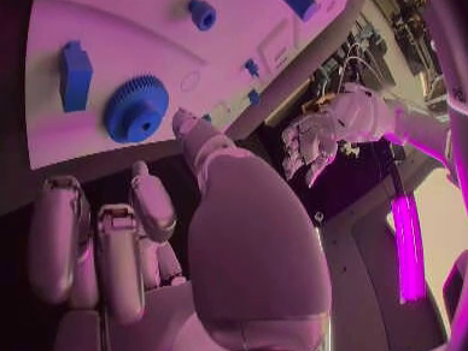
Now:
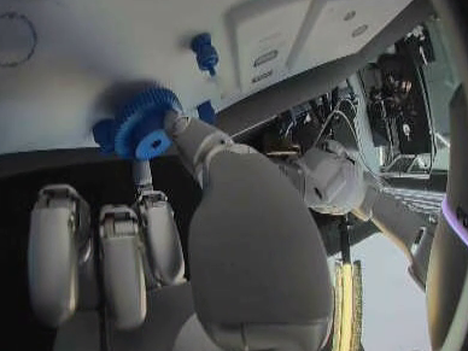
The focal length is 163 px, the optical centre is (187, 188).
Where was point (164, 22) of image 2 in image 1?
[235, 61]
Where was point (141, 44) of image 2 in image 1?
[227, 72]
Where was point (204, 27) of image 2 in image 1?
[249, 56]
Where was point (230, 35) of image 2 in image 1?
[260, 54]
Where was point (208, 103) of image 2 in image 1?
[253, 90]
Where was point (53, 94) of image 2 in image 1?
[191, 102]
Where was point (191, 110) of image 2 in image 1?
[244, 98]
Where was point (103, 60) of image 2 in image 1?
[212, 83]
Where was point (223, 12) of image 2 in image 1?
[256, 47]
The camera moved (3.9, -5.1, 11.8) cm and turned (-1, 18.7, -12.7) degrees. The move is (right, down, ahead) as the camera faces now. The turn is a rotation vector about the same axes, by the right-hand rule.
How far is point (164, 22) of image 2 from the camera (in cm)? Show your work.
In image 1: (235, 61)
Lens distortion: too large to triangulate
Depth: about 6.5 cm
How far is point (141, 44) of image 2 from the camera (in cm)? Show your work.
In image 1: (227, 72)
Lens distortion: too large to triangulate
Depth: about 7.3 cm
